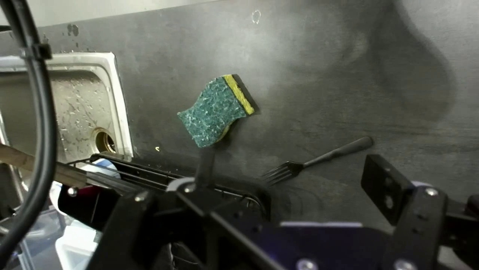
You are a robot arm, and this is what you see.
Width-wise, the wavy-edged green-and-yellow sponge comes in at 6.8 centimeters.
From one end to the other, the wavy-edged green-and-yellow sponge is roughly 11.7 centimeters.
